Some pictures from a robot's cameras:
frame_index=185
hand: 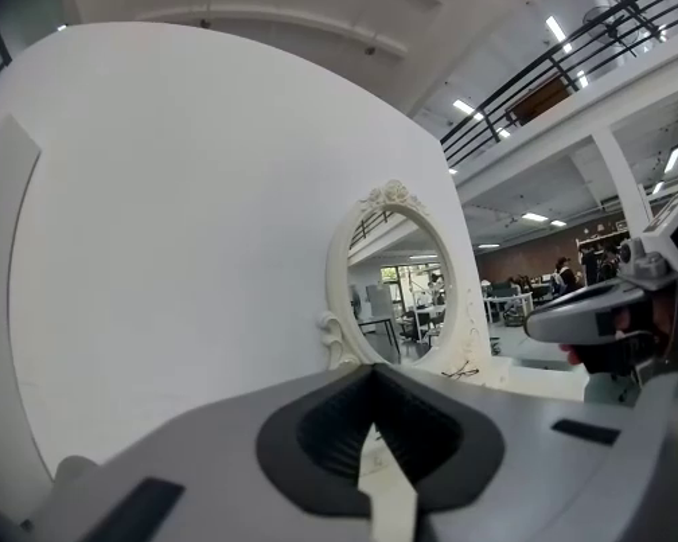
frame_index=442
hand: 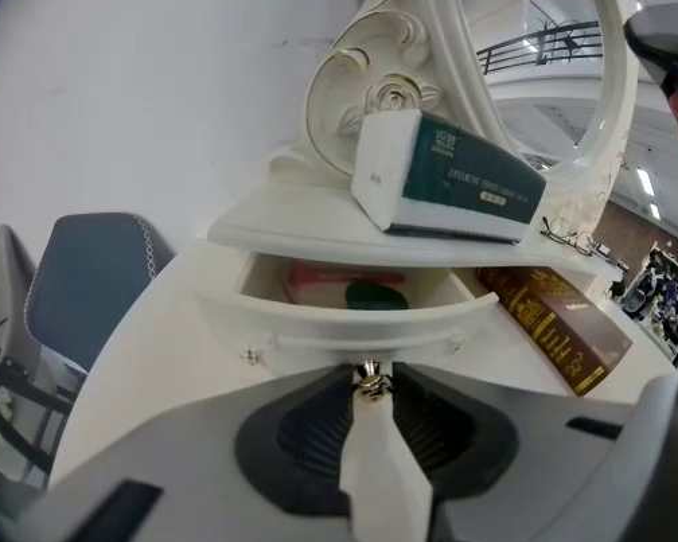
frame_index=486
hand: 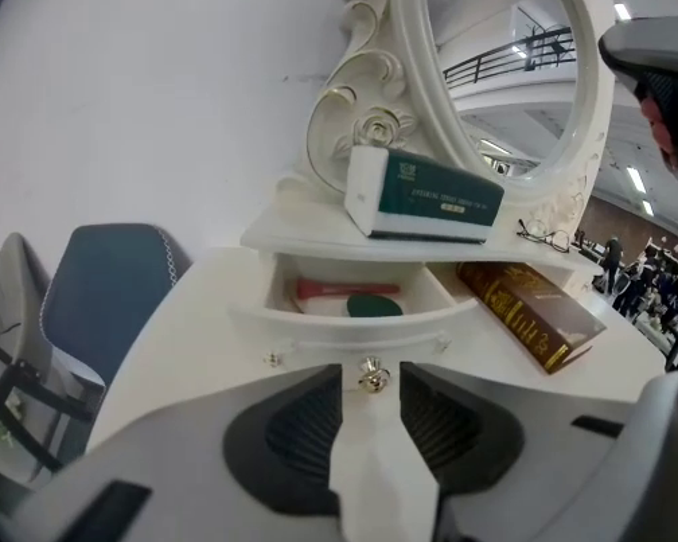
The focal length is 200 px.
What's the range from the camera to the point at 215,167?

0.3 m

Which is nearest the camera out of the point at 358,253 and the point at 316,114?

The point at 358,253

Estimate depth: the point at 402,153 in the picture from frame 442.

0.1 m

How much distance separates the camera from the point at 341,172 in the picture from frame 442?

0.2 m

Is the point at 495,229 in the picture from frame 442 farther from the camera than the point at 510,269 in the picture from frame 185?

No

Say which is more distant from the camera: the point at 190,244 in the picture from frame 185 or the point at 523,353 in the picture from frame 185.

The point at 523,353 in the picture from frame 185

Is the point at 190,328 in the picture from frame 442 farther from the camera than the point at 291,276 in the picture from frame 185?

No

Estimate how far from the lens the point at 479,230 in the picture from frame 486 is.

0.2 m

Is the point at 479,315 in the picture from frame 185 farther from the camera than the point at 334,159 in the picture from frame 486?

Yes

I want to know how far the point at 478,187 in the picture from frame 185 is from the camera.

2.6 m

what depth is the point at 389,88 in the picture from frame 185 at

3.7 m

